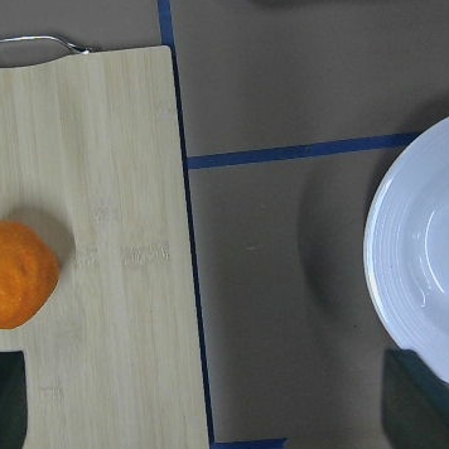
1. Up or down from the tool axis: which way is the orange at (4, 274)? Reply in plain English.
For pointing at the orange at (4, 274), the required vertical shift in the gripper's own frame is down.
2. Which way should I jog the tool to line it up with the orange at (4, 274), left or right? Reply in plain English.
Relative to the end effector, the orange at (4, 274) falls on the left.
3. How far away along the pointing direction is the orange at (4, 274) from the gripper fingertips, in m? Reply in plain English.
The orange at (4, 274) lies ahead of the gripper tips, along the gripper axis, by 0.246 meters.
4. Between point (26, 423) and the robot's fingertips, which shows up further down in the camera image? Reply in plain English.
In the camera image, point (26, 423) appears further down.
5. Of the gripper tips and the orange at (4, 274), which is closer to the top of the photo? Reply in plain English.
The orange at (4, 274) is closer to the top edge than the gripper tips.
